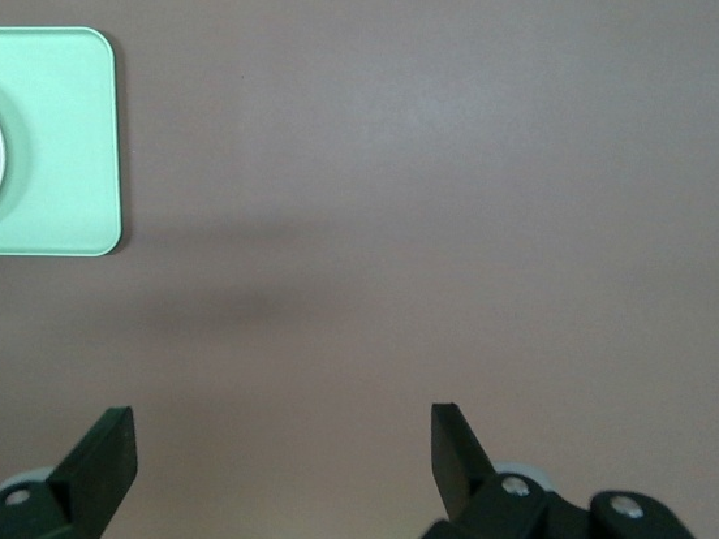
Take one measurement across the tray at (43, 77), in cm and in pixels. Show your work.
True size ≈ 26.8 cm
Edge pixels: (9, 27), (9, 254)
Size in the image = 254 - 27 = 227 px
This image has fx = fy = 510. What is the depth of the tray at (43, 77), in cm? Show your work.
Distance from the camera = focal length × true size / size in the image = 510 × 26.8 / 227 = 60.2 cm
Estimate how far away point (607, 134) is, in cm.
57.6
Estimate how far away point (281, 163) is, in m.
0.594
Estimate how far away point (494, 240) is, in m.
0.597
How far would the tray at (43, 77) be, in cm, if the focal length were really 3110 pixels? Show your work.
Distance from the camera = focal length × true size / size in the image = 3110 × 26.8 / 227 = 367.2 cm
